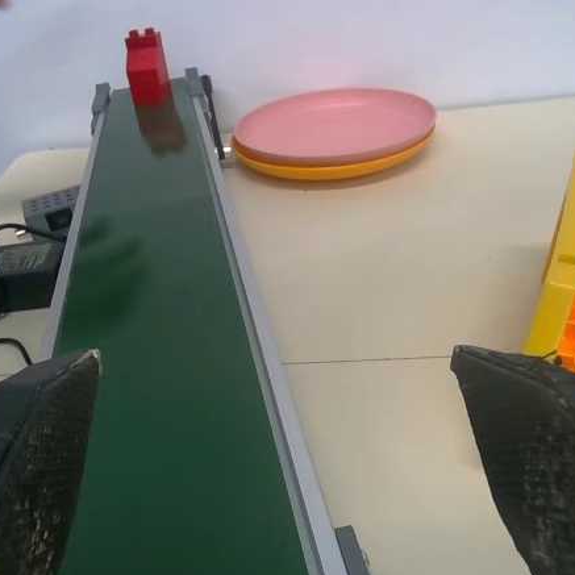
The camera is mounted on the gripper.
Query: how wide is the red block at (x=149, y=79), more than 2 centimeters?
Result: yes
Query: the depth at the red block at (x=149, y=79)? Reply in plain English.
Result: Measured from the camera, the red block at (x=149, y=79) is 51.6 centimeters away.
